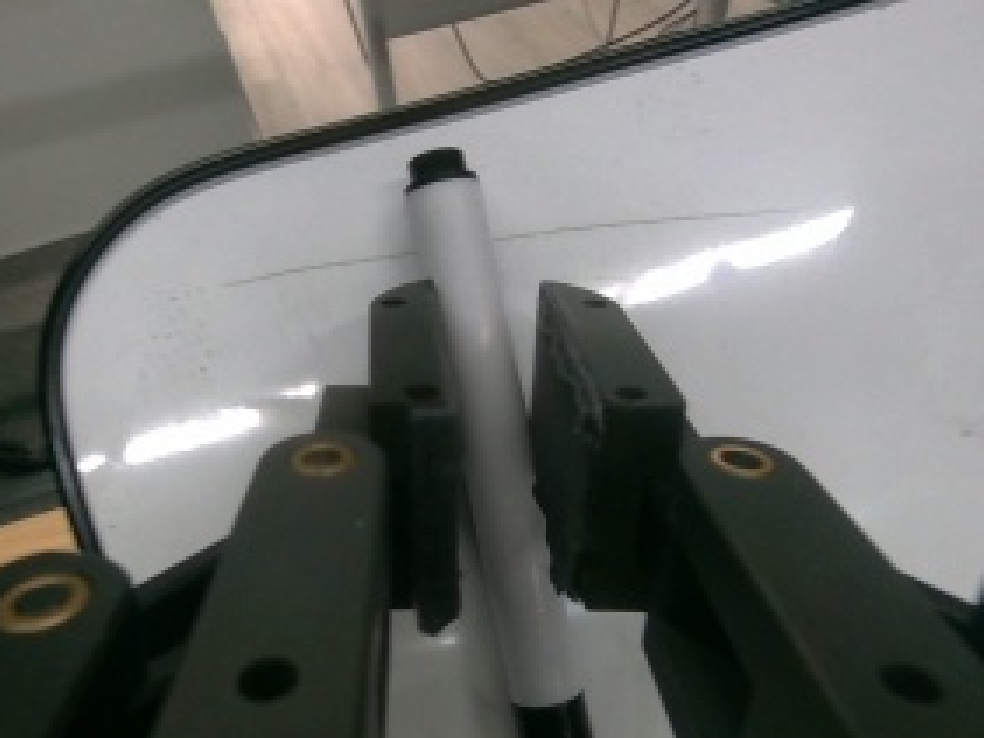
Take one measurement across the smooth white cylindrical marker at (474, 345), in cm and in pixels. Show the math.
True size ≈ 7.2 cm
Endpoints: (435, 151), (548, 703)
Size in pixels = √((548 − 435)² + (703 − 151)²) = 563 px
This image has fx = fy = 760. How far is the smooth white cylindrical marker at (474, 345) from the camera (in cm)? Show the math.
Distance = focal length × true size / size in pixels = 760 × 7.2 / 563 = 9.7 cm
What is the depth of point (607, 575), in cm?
8.5
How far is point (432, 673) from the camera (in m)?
0.106
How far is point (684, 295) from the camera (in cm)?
11.3
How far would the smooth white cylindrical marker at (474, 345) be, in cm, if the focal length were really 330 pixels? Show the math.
Distance = focal length × true size / size in pixels = 330 × 7.2 / 563 = 4.2 cm
